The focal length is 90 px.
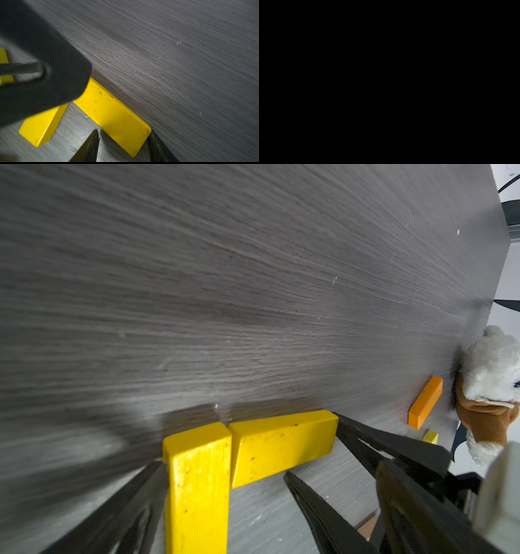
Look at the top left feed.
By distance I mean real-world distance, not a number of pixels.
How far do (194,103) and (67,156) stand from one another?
152 mm

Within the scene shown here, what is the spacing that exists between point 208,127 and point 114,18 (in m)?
0.161

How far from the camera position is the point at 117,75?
0.362ft

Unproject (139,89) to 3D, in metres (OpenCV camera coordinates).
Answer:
(0.016, 0.008, 0.105)

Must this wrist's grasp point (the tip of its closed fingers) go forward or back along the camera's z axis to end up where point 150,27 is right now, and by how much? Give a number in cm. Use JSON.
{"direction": "forward", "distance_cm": 1.9}

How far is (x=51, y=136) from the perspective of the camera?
10.8cm

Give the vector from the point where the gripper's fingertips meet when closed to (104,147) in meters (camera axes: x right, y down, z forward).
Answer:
(-0.024, 0.017, 0.006)

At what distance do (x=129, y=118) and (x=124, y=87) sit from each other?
0.111 feet

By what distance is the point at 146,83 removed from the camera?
105 mm

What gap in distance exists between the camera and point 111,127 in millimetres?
89

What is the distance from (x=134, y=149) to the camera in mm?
83

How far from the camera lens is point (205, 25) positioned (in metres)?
0.107

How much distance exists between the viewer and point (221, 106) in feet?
0.307

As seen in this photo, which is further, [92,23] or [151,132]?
[92,23]

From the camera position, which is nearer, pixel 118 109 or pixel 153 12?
pixel 118 109

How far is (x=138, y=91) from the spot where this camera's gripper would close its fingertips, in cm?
4.4

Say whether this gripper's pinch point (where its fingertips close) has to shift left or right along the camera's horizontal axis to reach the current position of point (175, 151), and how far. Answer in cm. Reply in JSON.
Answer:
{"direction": "right", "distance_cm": 5.0}

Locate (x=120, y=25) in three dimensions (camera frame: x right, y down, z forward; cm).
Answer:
(-0.6, -6.8, 11.9)

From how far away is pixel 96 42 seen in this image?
0.393 ft

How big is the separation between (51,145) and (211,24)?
0.233 metres

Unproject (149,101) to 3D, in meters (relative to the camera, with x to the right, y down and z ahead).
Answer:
(0.027, 0.021, 0.102)

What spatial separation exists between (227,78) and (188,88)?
0.042 m

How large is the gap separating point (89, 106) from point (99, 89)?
19mm

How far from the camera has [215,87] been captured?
9.7 centimetres
